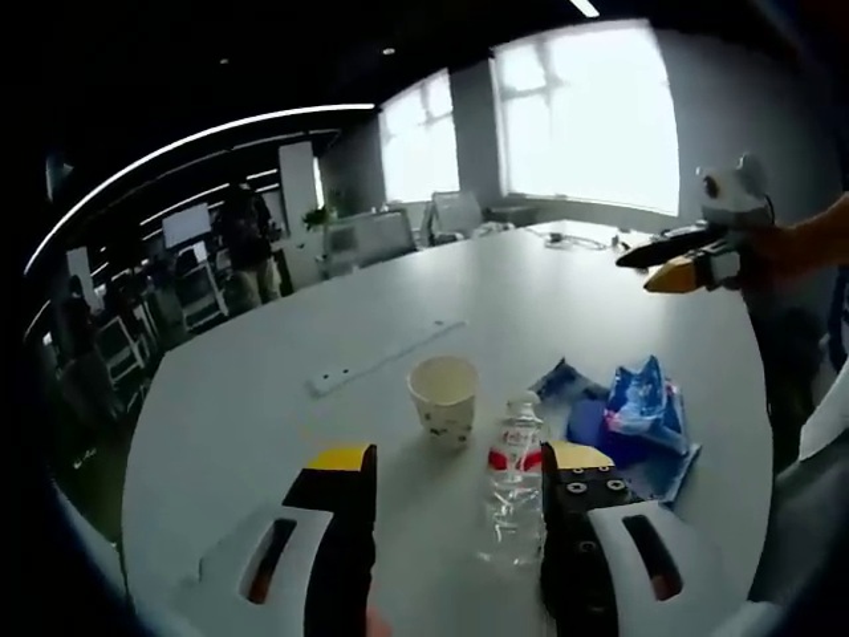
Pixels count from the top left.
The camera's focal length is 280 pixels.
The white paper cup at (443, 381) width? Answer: It's about 5.4 cm across.
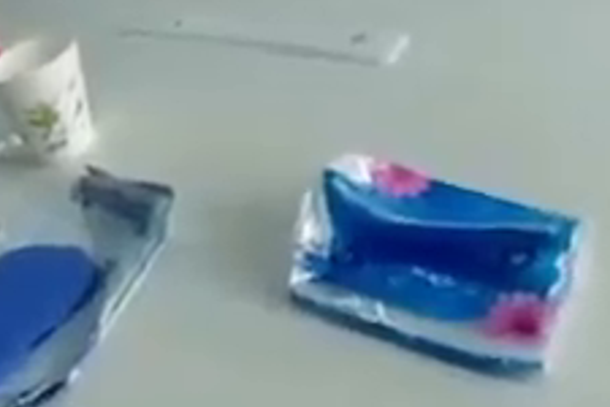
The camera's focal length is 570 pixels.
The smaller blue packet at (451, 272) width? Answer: It's about 13.5 cm across.
